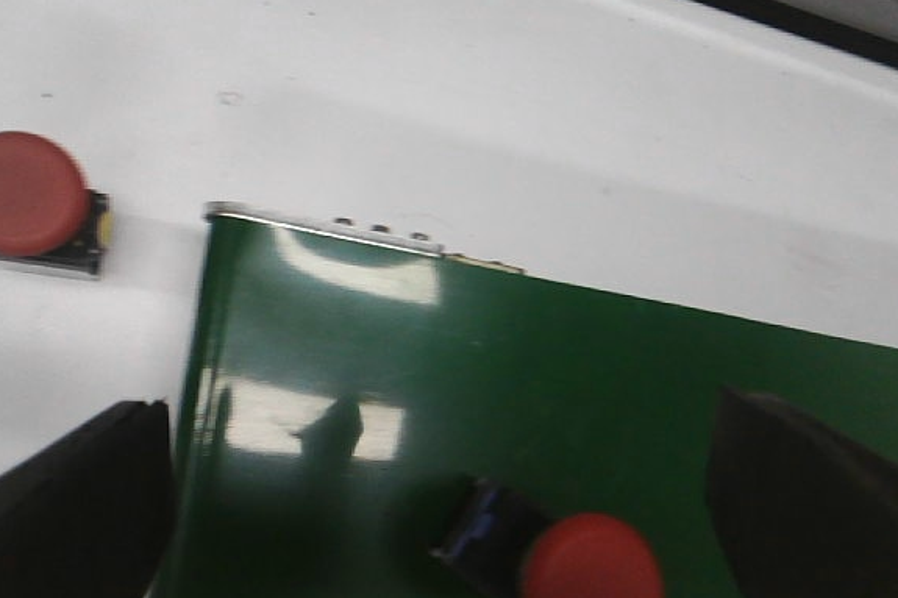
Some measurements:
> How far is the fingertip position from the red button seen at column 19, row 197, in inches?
7.1
